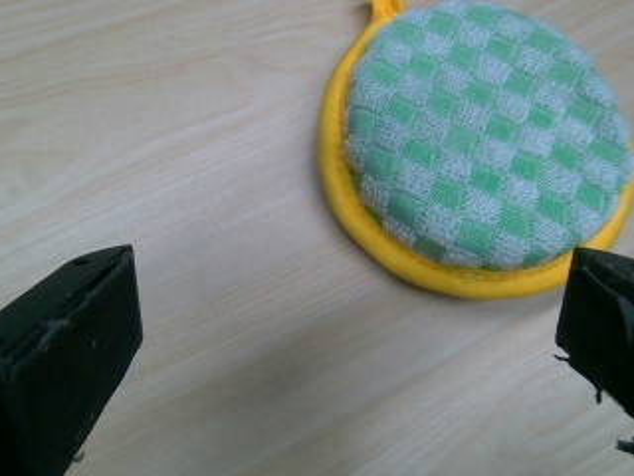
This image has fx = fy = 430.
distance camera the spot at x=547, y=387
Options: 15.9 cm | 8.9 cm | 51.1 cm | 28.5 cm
15.9 cm
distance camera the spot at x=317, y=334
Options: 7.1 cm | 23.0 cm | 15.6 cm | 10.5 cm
15.6 cm
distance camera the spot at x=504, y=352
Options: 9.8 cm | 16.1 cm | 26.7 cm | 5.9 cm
16.1 cm
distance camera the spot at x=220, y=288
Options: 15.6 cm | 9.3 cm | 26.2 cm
15.6 cm
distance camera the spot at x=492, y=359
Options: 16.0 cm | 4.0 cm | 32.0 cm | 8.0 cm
16.0 cm
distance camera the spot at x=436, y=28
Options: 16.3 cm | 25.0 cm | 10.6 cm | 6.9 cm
16.3 cm
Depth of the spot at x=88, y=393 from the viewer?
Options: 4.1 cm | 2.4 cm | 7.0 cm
7.0 cm
